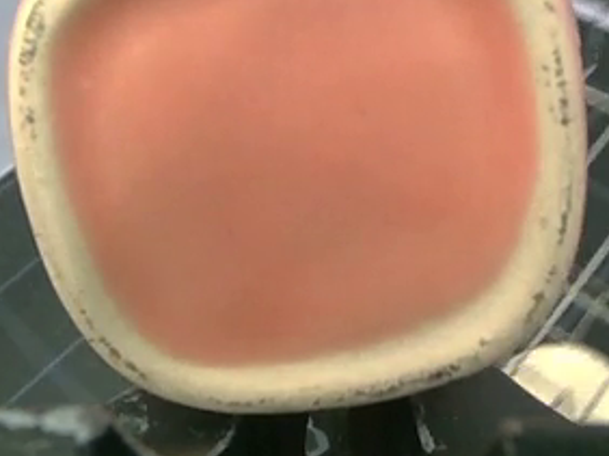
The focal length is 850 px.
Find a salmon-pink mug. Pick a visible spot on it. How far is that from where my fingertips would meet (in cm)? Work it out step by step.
Where the fingertips would meet: pixel (332, 261), depth ≈ 14.9 cm
Salmon-pink mug: pixel (299, 104), depth ≈ 7.0 cm
Ahead = object depth − fingertip depth = 7.0 − 14.9 = -7.9 cm
Right of the fingertips ≈ -0.1 cm
Down from the fingertips ≈ -2.2 cm
Straight-line distance = √(ahead² + right² + down²) = √((-7.9)² + (-0.1)² + (-2.2)²) = 8.2 cm
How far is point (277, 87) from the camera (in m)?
0.069
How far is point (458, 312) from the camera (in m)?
0.077
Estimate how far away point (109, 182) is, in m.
0.072
